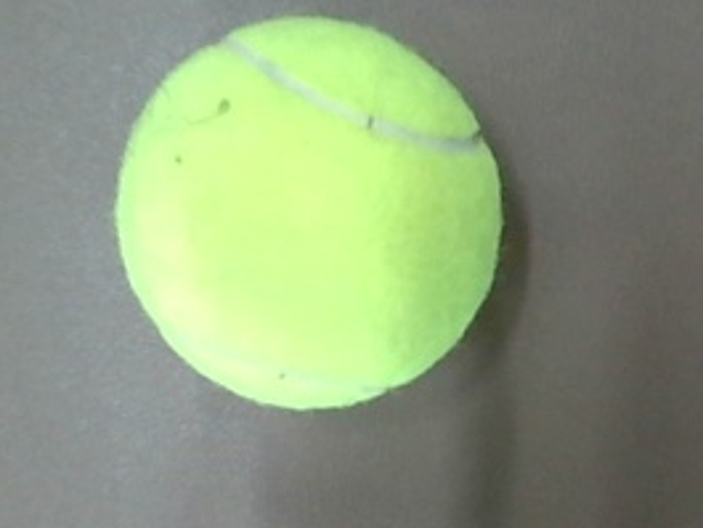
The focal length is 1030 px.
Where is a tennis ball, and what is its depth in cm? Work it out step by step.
Position in the image: (309, 181)
Edges: (309, 17), (309, 407)
Apparent span = 407 − 17 = 390 px
True span ≈ 6.0 cm
Distance = focal length × true span / apparent span = 1030 × 6.0 / 390 = 15.8 cm
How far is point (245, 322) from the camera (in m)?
0.154
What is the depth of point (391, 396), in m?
0.207
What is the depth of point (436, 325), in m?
0.163
